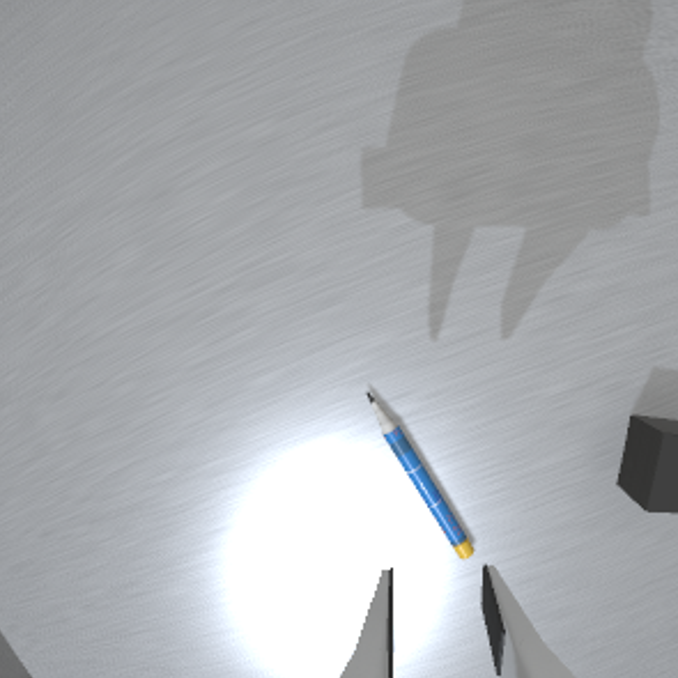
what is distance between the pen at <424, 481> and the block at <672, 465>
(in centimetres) 12.4 cm
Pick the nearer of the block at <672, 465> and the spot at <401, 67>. The block at <672, 465>
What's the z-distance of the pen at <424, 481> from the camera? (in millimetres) 250 mm
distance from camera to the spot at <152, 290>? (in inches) 10.5 in
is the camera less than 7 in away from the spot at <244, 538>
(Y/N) N
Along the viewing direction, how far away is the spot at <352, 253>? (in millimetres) 255 mm
